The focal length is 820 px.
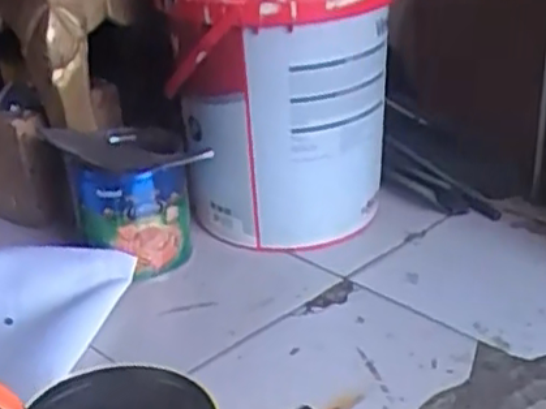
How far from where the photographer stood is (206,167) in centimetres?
104.4

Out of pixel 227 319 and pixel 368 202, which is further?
pixel 368 202

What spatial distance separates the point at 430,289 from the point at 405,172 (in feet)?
0.86

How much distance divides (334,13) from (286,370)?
0.41 meters

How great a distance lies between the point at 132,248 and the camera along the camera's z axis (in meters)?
1.01

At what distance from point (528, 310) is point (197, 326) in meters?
0.38

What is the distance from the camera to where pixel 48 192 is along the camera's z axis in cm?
115.1

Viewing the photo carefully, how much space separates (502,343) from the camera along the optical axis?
901 mm

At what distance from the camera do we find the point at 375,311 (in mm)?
957

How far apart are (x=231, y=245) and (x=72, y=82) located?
29.4 centimetres

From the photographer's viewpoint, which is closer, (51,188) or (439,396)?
(439,396)

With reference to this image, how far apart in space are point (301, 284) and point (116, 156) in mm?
280

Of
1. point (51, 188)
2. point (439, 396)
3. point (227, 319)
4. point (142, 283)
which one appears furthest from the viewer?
point (51, 188)

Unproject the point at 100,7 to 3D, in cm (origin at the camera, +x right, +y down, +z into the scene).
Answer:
(-22.8, -26.1, 108.5)

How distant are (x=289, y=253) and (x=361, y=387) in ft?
0.92

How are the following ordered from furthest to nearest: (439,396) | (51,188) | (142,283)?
(51,188) → (142,283) → (439,396)

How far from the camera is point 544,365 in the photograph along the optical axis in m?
0.86

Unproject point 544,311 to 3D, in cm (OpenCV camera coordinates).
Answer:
(31.5, 12.5, 94.7)

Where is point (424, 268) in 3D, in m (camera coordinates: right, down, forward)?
(0.191, 0.082, 1.033)

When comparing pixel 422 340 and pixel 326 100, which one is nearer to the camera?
pixel 422 340

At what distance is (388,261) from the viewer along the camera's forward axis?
1051 mm

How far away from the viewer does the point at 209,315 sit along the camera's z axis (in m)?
0.96

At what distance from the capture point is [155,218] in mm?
1008
